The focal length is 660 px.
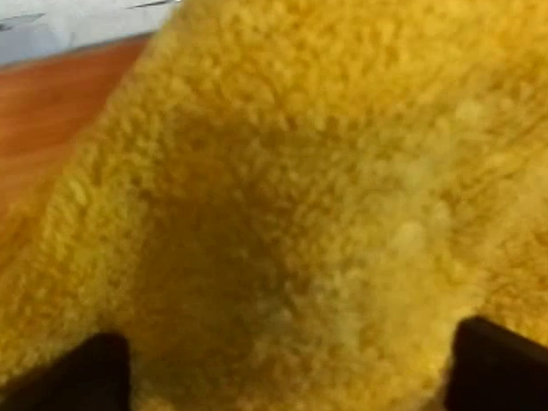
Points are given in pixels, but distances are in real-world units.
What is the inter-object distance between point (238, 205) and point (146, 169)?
18 mm

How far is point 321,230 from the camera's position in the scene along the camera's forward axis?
4.74 inches

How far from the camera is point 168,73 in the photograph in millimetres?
111

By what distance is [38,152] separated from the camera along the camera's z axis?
0.400 feet

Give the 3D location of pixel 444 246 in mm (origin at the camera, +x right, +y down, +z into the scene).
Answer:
(32, 8, 133)

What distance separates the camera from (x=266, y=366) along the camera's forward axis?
129mm

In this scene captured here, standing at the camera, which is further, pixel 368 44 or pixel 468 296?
pixel 468 296

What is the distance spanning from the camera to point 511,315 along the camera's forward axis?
0.141 metres

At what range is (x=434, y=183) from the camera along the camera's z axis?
12.7 cm

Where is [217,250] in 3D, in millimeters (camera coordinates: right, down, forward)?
(-11, 8, 122)

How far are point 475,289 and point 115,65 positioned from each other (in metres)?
0.083

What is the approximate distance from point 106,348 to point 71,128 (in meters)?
0.043

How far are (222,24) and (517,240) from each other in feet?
0.236

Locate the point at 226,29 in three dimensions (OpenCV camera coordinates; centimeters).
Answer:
(-0.8, -2.9, 11.0)

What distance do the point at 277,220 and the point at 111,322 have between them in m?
0.039

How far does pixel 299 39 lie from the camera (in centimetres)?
11.1

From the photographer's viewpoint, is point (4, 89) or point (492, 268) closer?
point (4, 89)

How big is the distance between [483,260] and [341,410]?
4.1cm

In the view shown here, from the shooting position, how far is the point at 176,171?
0.381ft

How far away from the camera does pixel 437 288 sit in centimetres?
13.4
